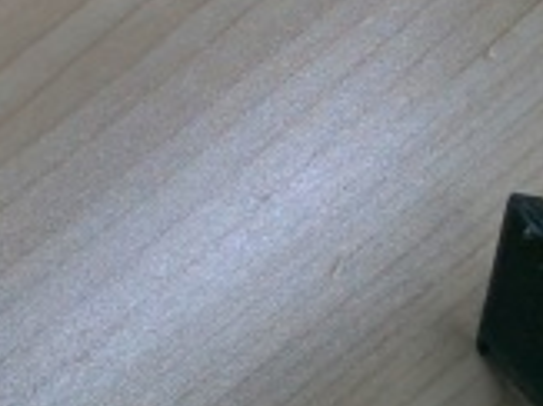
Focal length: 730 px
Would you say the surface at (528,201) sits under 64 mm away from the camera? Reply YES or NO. NO
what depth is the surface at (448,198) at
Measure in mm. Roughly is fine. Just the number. 120
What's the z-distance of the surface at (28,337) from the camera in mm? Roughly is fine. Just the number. 96
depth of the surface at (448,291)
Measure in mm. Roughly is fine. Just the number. 113
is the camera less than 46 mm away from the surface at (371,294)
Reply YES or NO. NO
